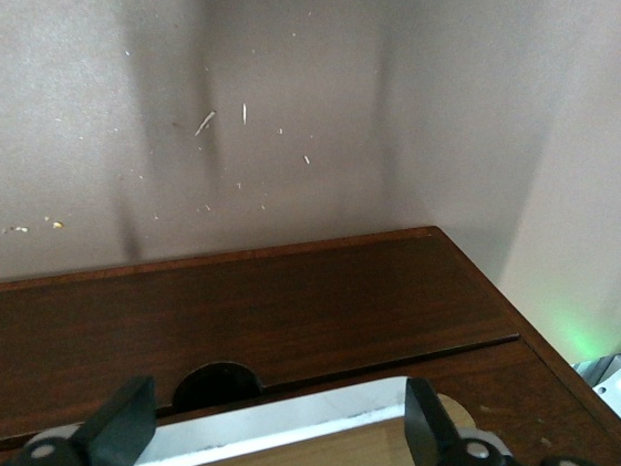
(1) quick check: the spot at (431, 240) or the spot at (63, 380) closer to cam?
Solution: the spot at (63, 380)
(2) quick check: the spot at (252, 319) or the spot at (457, 395) closer to cam?
Solution: the spot at (457, 395)
(3) quick check: the spot at (58, 262) or the spot at (131, 2) closer to cam?
Solution: the spot at (131, 2)
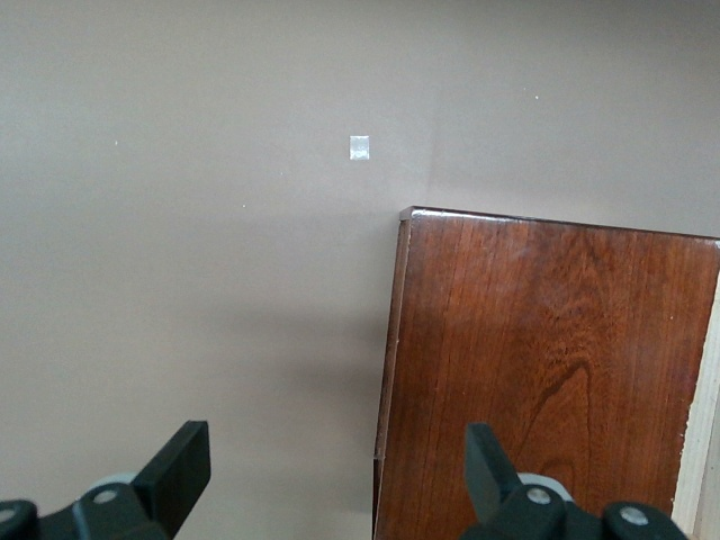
(4) quick check: the spot at (464, 511) or the spot at (1, 182) closer to cam?
Solution: the spot at (464, 511)
(5) quick check: the spot at (164, 495) or the spot at (690, 221) closer to cam?
Solution: the spot at (164, 495)
